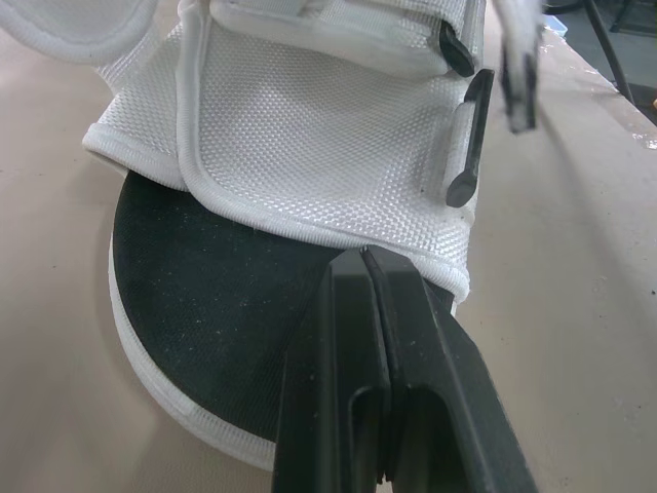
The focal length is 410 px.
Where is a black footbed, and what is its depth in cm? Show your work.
Location: (194, 298)
Edge pixels: (172, 382), (233, 222)
Apparent size = sqrt((233 - 172)^2 + (382 - 222)^2) = 171 px
Actual size ≈ 4.2 cm
Depth = focal length * actual size / apparent size = 410 * 4.2 / 171 = 10.1 cm
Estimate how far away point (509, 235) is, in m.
0.15
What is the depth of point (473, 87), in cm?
10.5
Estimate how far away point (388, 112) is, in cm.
11.9
